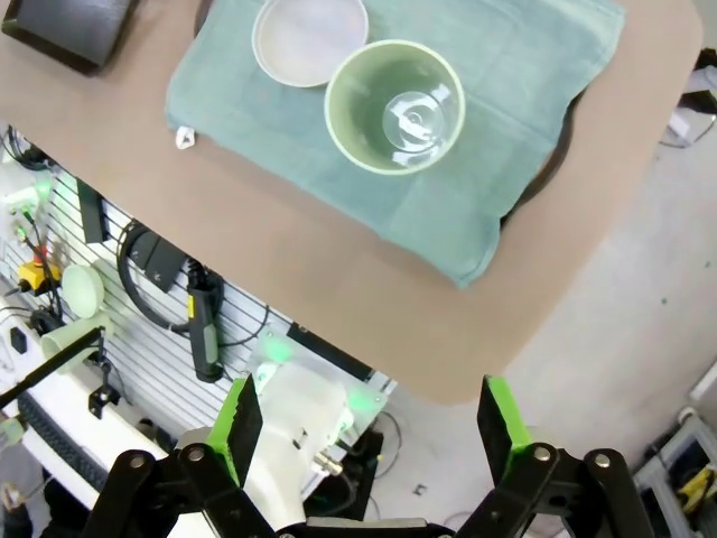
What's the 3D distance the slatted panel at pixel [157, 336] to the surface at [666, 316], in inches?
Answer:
Approximately 66.6in.
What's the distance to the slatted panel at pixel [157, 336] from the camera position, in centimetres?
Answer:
Roughly 73.5cm from the viewpoint.
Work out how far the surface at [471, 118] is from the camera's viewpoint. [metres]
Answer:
Its depth is about 0.368m.
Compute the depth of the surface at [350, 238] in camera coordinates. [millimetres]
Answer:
It's roughly 443mm from the lens.
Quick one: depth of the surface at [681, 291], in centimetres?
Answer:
Roughly 121.8cm from the viewpoint.
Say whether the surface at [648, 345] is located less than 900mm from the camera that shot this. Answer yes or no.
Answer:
no
